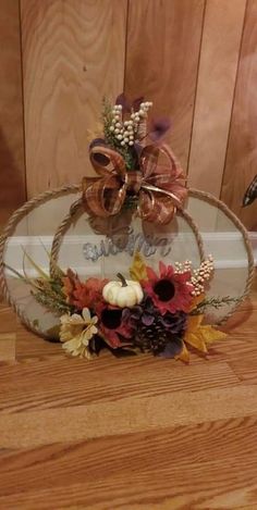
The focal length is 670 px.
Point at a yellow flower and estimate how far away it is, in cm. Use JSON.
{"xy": [77, 333], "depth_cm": 116.4}
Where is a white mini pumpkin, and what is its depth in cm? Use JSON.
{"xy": [123, 293], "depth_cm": 113.3}
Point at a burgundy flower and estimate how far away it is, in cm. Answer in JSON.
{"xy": [169, 289], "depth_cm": 116.3}
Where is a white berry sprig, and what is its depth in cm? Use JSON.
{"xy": [127, 125], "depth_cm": 109.5}
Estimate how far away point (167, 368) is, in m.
1.16
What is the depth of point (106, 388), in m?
1.11
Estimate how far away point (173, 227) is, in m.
1.19
